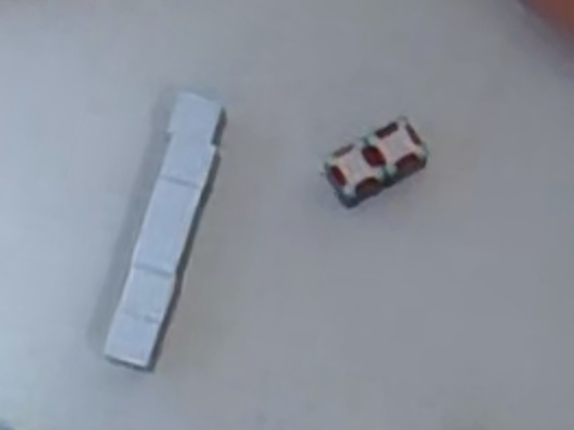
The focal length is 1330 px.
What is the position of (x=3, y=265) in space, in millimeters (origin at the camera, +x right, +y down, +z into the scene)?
(-128, 23, 599)

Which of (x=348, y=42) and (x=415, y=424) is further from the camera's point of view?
(x=348, y=42)

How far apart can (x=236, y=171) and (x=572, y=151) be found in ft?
0.49

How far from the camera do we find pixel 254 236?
1.915 feet

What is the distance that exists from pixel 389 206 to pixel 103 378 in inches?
5.79

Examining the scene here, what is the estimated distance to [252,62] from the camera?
0.61 m

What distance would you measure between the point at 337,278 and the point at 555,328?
3.79 inches

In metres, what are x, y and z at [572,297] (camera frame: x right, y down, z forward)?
(0.123, 0.036, 0.572)

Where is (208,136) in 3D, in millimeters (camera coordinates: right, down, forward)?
(-35, -34, 586)

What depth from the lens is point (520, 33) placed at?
0.62 m

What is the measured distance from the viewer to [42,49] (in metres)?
0.61

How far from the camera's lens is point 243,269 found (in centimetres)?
57.7

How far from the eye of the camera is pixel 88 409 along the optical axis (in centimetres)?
57.3

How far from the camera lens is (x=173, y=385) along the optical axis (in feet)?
1.86

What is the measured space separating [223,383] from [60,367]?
0.243 feet

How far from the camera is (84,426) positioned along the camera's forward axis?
22.47 inches

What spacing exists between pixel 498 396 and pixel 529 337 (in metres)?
0.03

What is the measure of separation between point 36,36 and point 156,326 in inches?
6.01

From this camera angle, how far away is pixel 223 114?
23.35 inches
